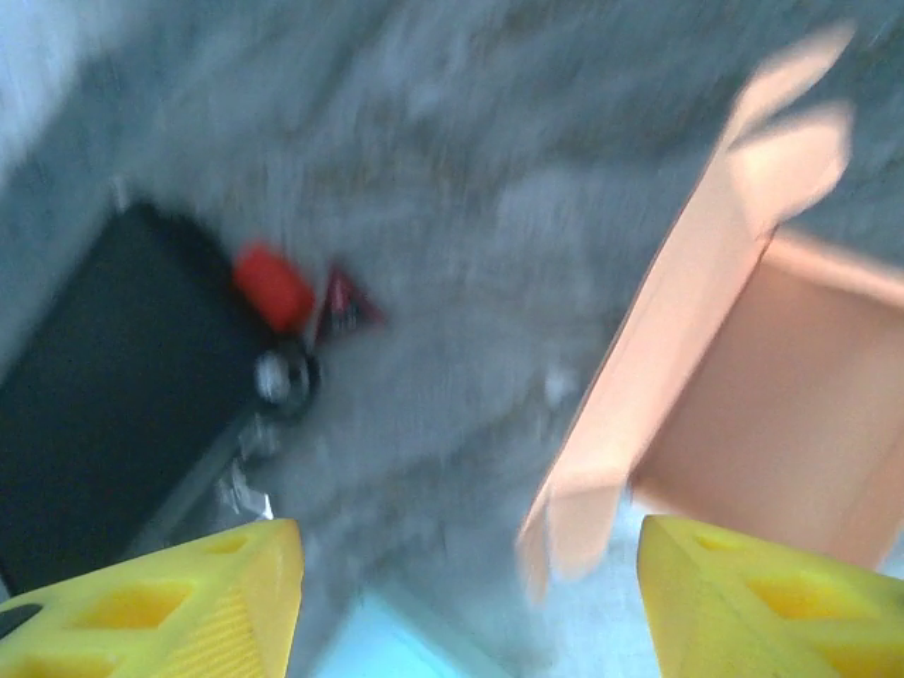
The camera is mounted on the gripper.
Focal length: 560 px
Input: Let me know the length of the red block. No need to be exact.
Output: About 0.07 m.
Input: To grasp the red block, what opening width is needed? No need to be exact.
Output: The red block: about 0.04 m.
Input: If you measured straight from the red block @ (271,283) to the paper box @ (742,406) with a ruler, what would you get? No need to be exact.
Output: About 0.31 m.
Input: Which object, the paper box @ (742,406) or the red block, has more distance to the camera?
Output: That's the red block.
